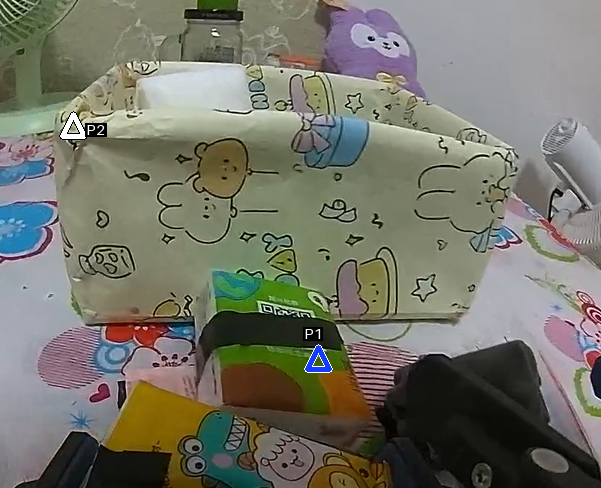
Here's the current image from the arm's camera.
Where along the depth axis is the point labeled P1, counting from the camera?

5.8 inches

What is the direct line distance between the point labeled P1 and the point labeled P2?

4.5 inches

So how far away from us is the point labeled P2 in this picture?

5.2 inches

